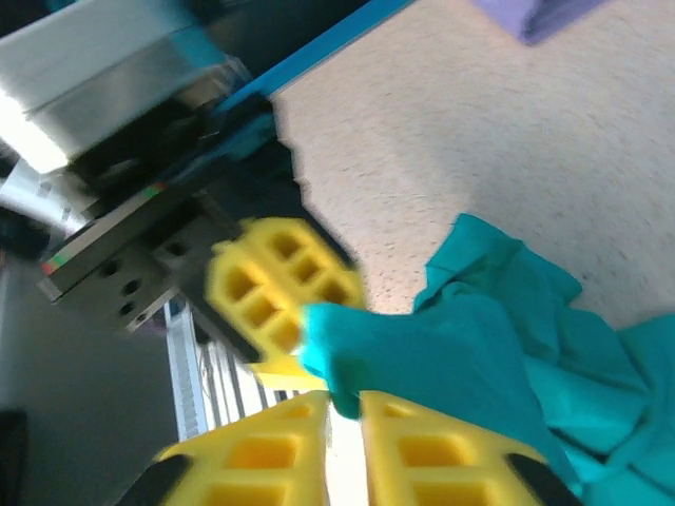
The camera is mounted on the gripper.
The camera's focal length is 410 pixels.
How much distance separates the camera from pixel (156, 401)? Answer in a sentence. Seen from the camera, pixel (156, 401) lies at a depth of 49.4 cm.
Quick one: how much further out is pixel (289, 138) than pixel (211, 260)? Answer in a sentence. Subtracting the depth of pixel (211, 260) from that of pixel (289, 138) gives 44.5 cm.
Which is the far one, pixel (244, 331) or pixel (338, 214)? Answer in a sentence. Looking at pixel (244, 331) and pixel (338, 214), the one further back is pixel (338, 214).
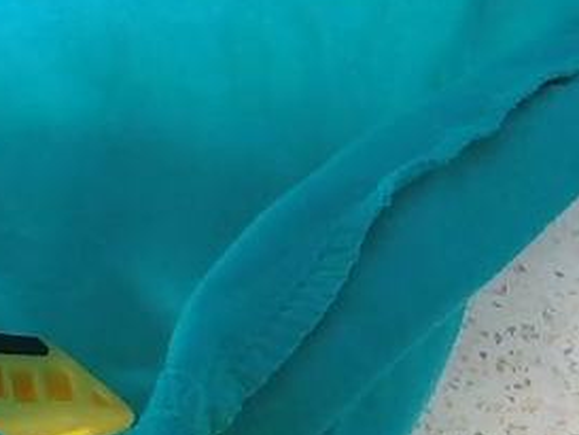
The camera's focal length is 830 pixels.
How much distance separates the camera from pixel (115, 92)? Answer in a sentence. Seen from the camera, pixel (115, 92) lies at a depth of 31.4 cm.
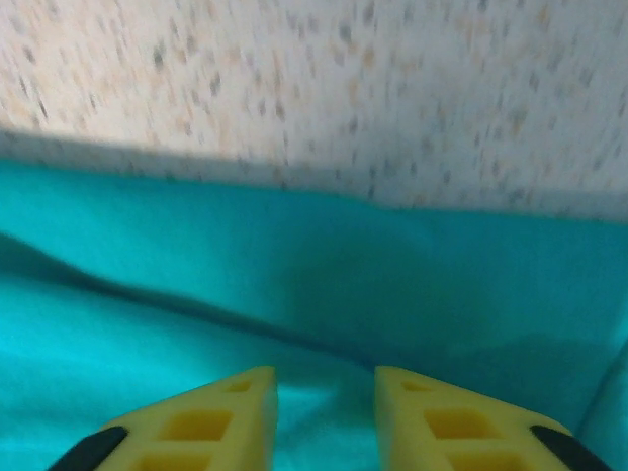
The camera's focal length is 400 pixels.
How much distance separates the camera from pixel (454, 194)? Answer in a sentence. Seen from the camera, pixel (454, 194) lies at a depth of 10.1 cm.
